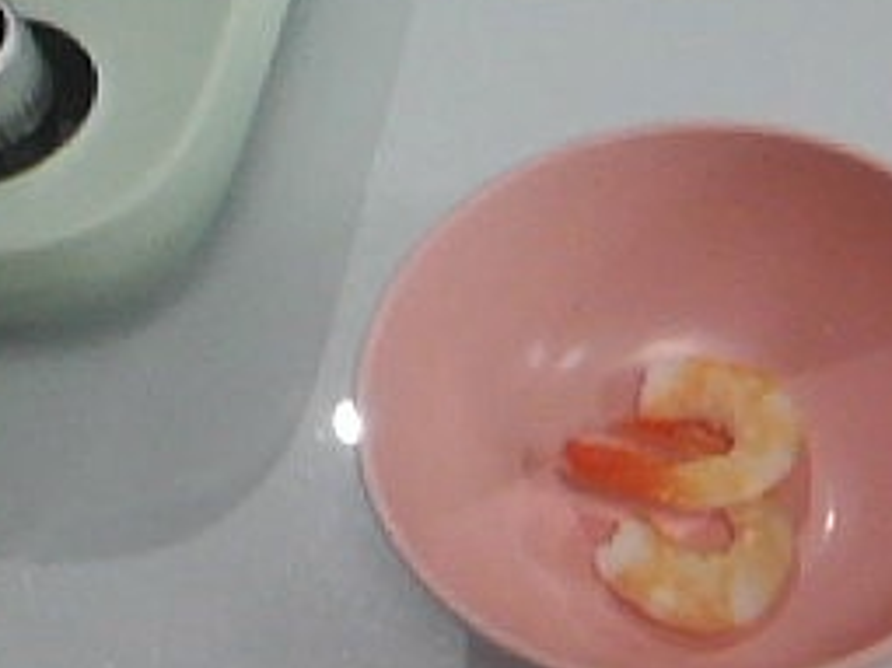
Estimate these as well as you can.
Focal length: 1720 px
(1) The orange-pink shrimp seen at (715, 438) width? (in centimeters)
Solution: 4
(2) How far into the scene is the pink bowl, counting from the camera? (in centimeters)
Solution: 38
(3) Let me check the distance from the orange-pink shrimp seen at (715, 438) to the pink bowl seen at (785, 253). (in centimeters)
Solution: 4
